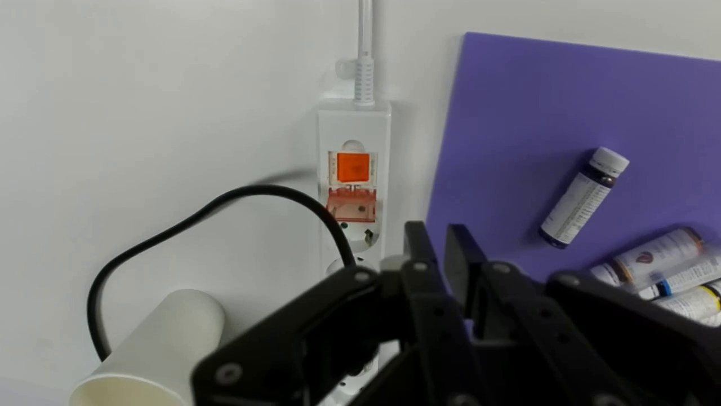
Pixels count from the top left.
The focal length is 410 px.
Seen from the camera, which is farther off, the spot at 544,298 or the white lead seen at 365,34?
The white lead seen at 365,34
From the camera, how far is the spot at 405,78? [centimeters]
28.8 centimeters
The slim white strip seen at 380,135 vs the spot at 600,257: is the first one nearer the camera? Reply YES or NO.
YES
i need the depth for the spot at 689,123
[centimeters]
29.6 centimeters
What's the spatial distance between the white lead seen at 365,34 and the slim white strip seen at 380,135? [centimeters]
6.7 centimeters
From the camera, how far is the spot at 704,64? [centimeters]
28.0 centimeters
Based on this photo, what's the distance between the spot at 642,166 and the spot at 689,123? [centimeters]
4.1 centimeters
